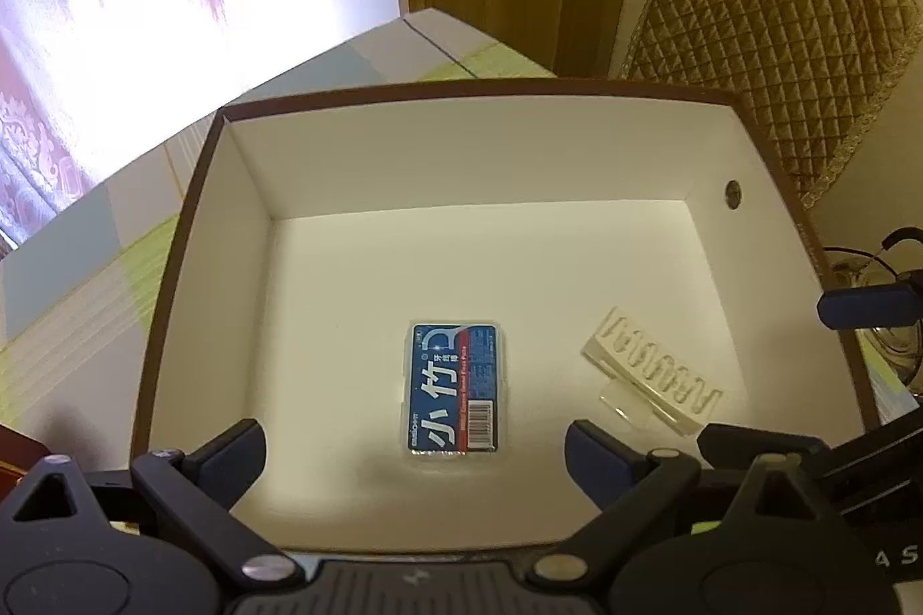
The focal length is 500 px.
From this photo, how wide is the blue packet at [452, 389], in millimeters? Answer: 49 millimeters
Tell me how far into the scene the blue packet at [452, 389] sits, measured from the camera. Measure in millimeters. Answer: 272 millimeters
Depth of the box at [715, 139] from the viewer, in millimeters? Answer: 288 millimeters
